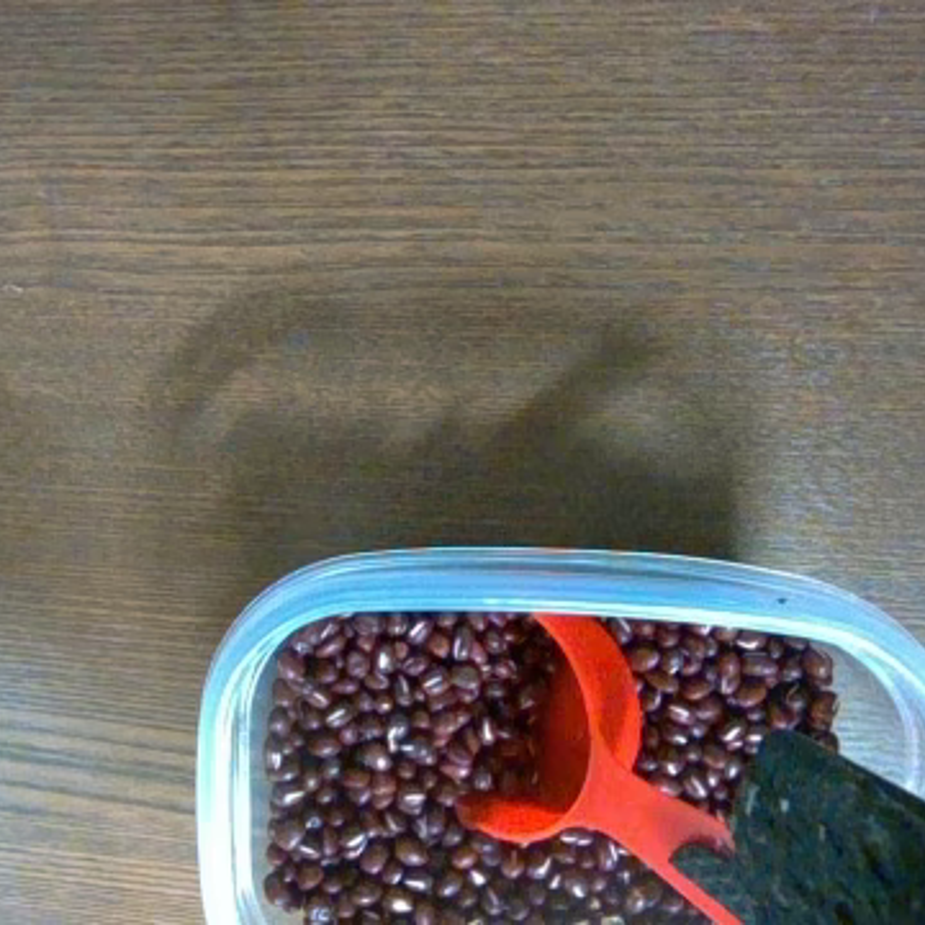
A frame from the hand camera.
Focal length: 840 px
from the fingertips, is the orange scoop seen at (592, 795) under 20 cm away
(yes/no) Yes.
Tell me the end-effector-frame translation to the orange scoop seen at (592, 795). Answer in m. 0.053 m right, 0.072 m down, 0.065 m forward.
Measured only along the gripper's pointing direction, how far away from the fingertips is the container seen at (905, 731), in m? 0.061 m.
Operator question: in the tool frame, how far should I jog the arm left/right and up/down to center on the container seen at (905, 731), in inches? 4.5 in right, 2.0 in down.
